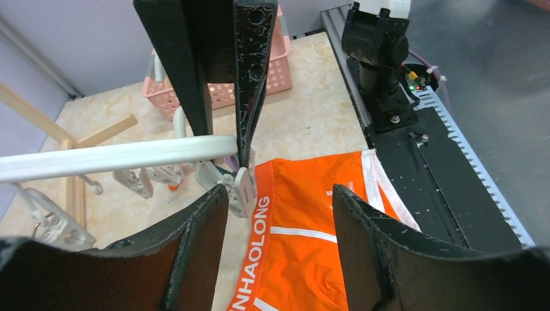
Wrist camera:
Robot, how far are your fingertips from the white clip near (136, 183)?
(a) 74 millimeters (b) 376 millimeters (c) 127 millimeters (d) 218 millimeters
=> (d) 218 millimeters
